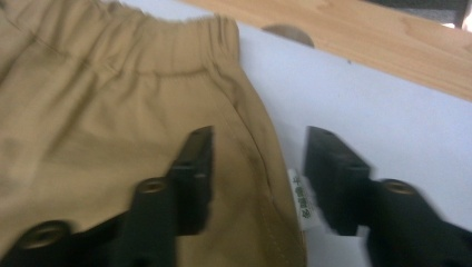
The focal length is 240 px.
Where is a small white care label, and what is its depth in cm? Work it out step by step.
Position in the image: (302, 191)
Edges: (296, 172), (311, 227)
Size in the image = sqrt((311 - 296)**2 + (227 - 172)**2) = 57 px
Real size ~ 2.2 cm
Depth = focal length * real size / size in the image = 240 * 2.2 / 57 = 9.3 cm
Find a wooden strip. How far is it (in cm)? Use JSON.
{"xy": [385, 39], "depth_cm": 19.6}
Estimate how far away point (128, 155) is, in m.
0.107
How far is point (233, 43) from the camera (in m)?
0.152
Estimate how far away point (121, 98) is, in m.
0.131
